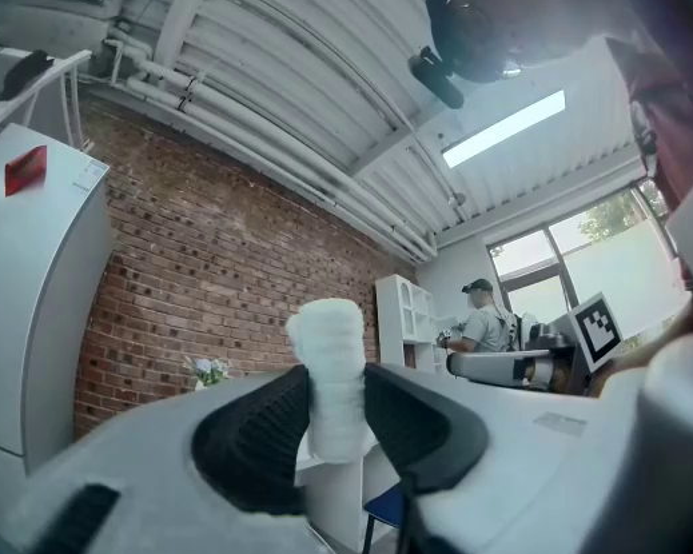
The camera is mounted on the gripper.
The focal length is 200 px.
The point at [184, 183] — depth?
The depth is 103 centimetres.
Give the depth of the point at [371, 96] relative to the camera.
It's 130 centimetres away.
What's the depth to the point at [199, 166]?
It's roughly 113 centimetres from the lens.
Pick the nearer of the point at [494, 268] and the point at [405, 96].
Pretty sure it's the point at [405, 96].
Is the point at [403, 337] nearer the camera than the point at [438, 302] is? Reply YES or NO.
YES
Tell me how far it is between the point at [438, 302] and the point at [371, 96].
Looks like 266 centimetres.
